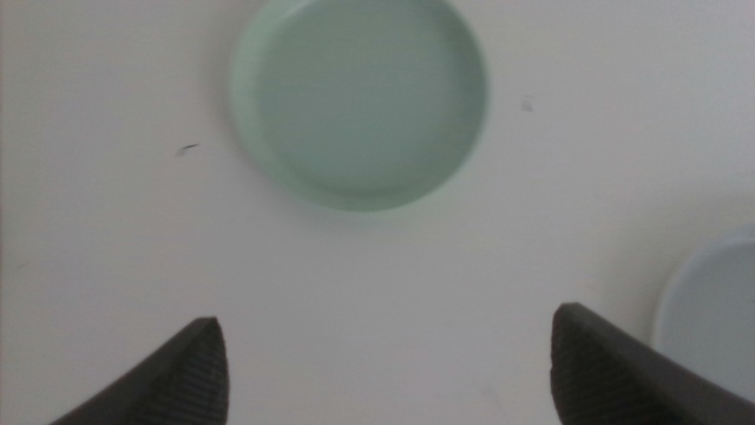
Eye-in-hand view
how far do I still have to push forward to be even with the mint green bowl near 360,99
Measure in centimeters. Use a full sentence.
The approach-axis offset between the TCP and the mint green bowl near 360,99 is 31 centimeters.
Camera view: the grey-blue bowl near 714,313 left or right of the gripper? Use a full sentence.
For alignment with the grey-blue bowl near 714,313, the direction of travel is right.
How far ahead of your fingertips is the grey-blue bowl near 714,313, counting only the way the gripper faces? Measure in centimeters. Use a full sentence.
The approach-axis offset between the TCP and the grey-blue bowl near 714,313 is 20 centimeters.
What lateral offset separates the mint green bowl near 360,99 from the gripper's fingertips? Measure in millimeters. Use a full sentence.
The off-center distance of the mint green bowl near 360,99 from the gripper centerline is 16 millimeters to the left.
